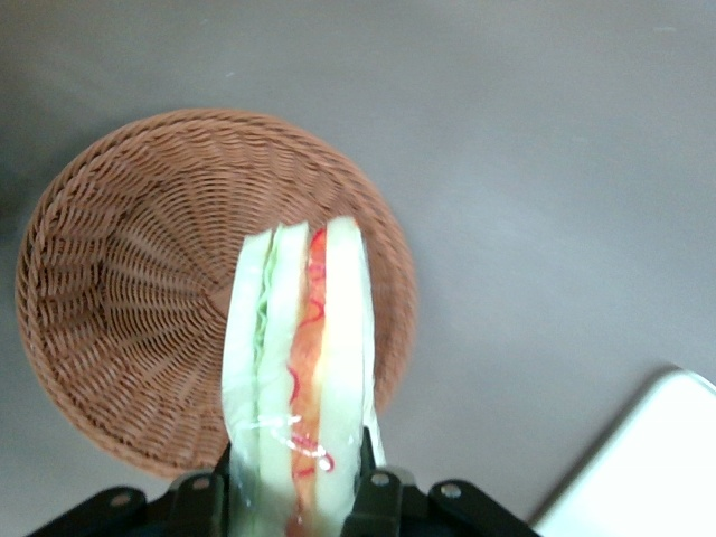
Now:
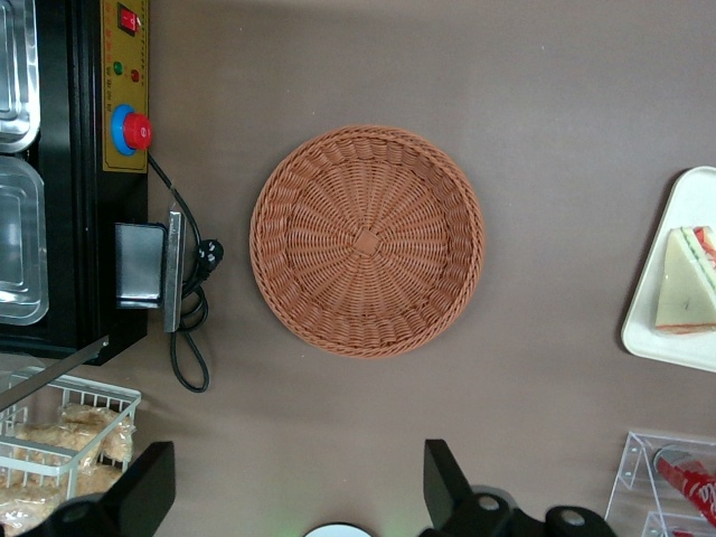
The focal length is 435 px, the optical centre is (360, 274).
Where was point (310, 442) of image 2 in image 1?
out of view
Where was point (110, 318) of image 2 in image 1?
out of view
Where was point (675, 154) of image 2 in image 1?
[671, 344]
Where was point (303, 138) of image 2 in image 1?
[199, 104]
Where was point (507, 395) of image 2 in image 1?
out of view
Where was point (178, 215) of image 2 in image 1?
out of view
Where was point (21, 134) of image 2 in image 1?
out of view
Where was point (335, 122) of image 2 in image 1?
[257, 103]
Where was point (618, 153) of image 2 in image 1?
[610, 315]
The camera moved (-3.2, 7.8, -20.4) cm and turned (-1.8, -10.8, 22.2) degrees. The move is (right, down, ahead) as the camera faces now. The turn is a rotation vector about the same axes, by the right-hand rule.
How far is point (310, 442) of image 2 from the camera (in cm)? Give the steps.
Match in image 1: out of view, so can't triangulate
Depth by eye ≈ 65.7 cm
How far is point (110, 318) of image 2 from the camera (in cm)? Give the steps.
Match in image 1: out of view, so can't triangulate
Depth by eye ≈ 53.2 cm
